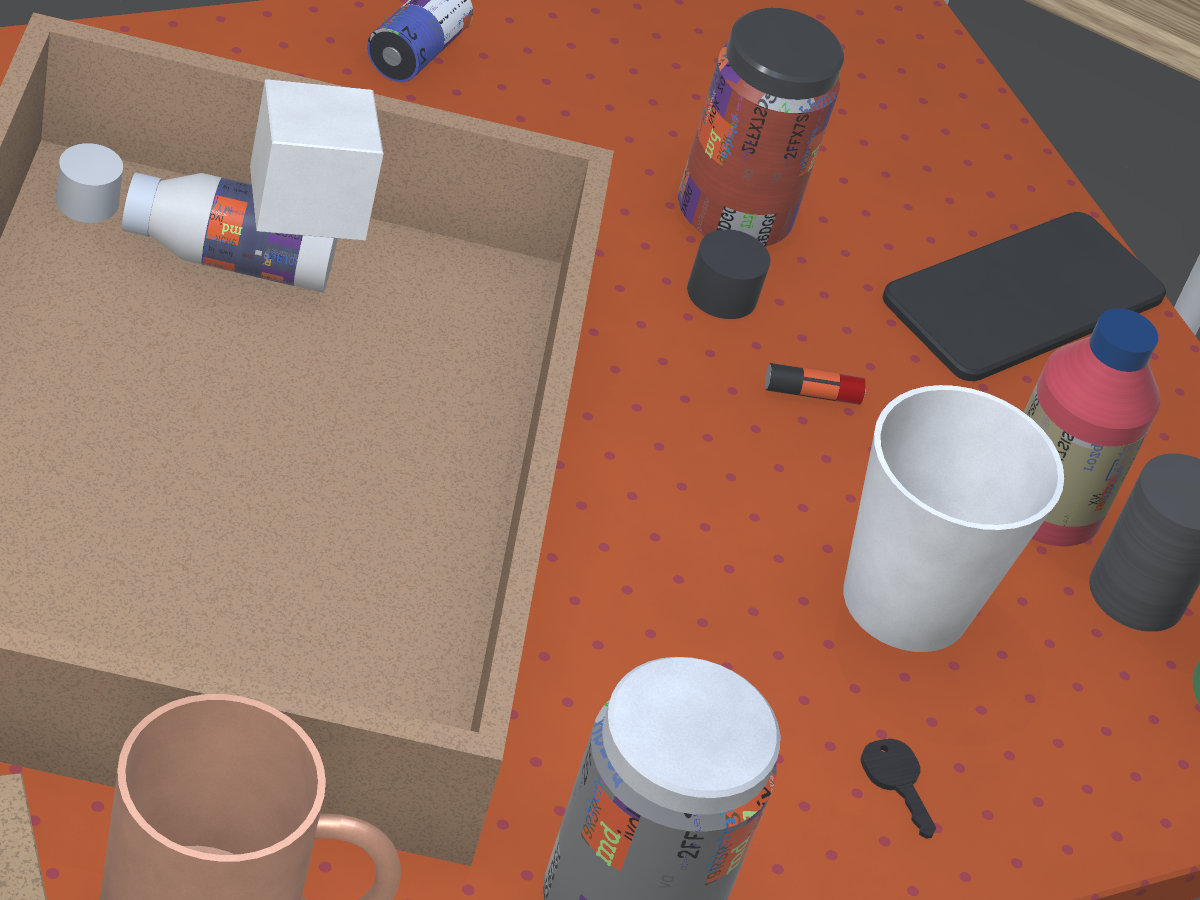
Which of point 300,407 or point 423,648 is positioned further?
point 300,407

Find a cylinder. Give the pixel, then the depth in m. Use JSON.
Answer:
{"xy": [89, 183], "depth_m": 1.406}

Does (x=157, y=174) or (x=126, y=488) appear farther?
(x=157, y=174)

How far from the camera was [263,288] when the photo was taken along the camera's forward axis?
1417mm

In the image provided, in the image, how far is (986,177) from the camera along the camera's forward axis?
1.604 m

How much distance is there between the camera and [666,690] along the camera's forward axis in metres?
1.124

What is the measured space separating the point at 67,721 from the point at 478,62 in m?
0.551

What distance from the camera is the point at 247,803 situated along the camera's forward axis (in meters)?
1.152

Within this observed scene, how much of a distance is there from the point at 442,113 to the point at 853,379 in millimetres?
249

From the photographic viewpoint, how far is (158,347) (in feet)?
4.506

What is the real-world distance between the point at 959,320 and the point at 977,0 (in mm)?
1710

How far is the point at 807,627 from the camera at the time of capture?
133.8cm

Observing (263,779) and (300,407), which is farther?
(300,407)

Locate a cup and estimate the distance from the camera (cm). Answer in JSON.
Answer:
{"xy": [959, 474], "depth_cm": 134.8}

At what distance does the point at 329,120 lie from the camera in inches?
53.69

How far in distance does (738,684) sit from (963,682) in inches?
9.14

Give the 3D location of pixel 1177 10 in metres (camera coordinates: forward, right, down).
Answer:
(2.381, 0.488, -0.371)

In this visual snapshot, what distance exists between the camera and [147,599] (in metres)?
1.264

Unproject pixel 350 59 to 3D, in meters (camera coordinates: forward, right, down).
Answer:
(1.560, -0.138, -0.216)
